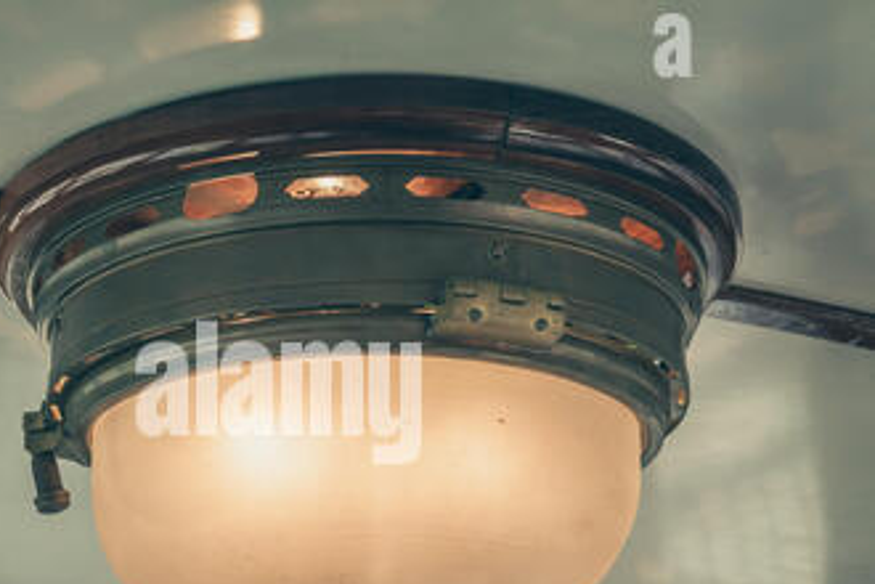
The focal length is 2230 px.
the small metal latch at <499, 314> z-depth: 41.1 inches
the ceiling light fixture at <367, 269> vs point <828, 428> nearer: the ceiling light fixture at <367, 269>
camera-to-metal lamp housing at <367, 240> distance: 41.8 inches
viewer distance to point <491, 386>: 41.5 inches
